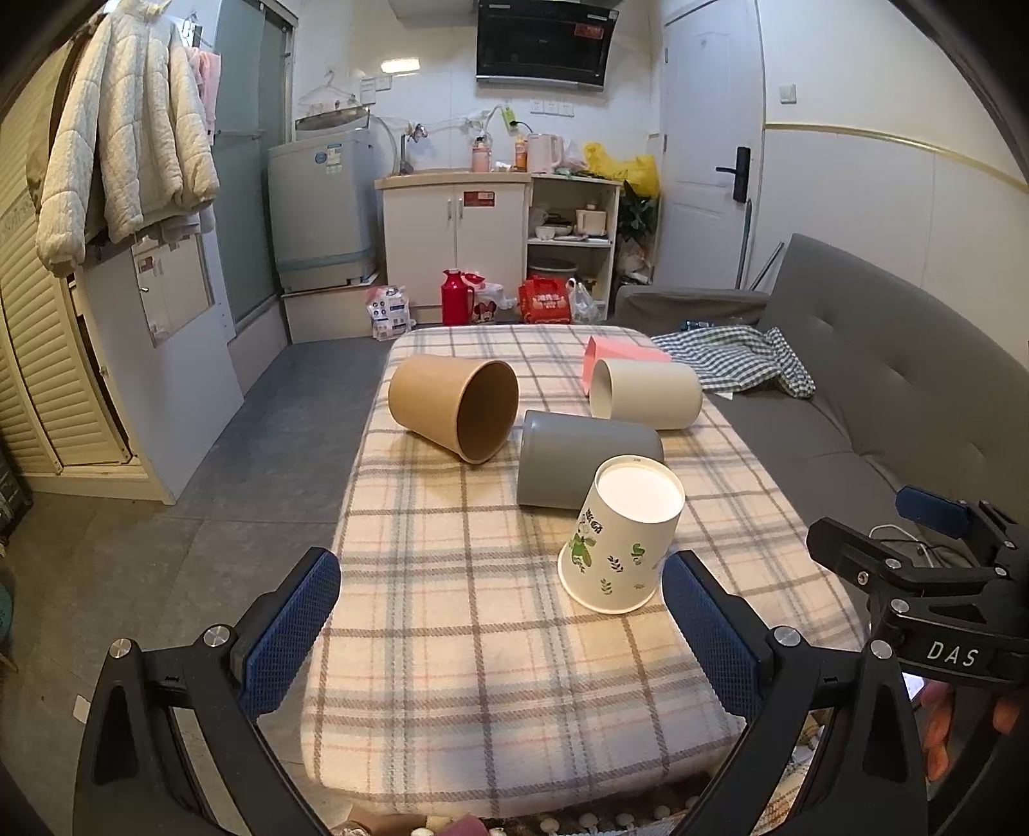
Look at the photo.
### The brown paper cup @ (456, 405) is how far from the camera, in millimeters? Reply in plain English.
Seen from the camera, the brown paper cup @ (456, 405) lies at a depth of 291 millimeters.

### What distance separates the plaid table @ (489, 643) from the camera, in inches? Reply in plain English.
Seen from the camera, the plaid table @ (489, 643) lies at a depth of 8.3 inches.

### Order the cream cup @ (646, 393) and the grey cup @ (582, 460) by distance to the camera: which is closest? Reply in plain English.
Of the cream cup @ (646, 393) and the grey cup @ (582, 460), the shallower in depth is the grey cup.

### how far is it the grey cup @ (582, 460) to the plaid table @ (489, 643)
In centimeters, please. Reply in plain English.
Between the grey cup @ (582, 460) and the plaid table @ (489, 643), the distance is 13.1 centimeters.

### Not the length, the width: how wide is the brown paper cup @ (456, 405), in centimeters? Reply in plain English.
A gripper closing on the brown paper cup @ (456, 405) needs an opening of about 7.8 centimeters.

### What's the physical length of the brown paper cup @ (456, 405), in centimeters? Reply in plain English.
The estimated length of the brown paper cup @ (456, 405) is 11.6 centimeters.

